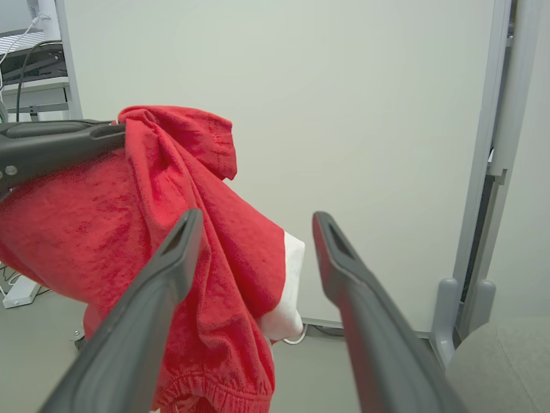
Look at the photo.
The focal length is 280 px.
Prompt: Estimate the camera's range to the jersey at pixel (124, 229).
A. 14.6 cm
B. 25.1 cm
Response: A

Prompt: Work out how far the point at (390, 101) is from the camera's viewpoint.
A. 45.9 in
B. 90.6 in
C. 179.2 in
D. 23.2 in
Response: D

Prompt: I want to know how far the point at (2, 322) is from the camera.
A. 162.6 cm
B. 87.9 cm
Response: B

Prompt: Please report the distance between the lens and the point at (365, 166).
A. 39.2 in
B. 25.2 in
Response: B

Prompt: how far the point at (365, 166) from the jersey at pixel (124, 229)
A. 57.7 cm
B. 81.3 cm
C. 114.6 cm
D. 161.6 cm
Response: A

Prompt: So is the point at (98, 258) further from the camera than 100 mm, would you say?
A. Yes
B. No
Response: A

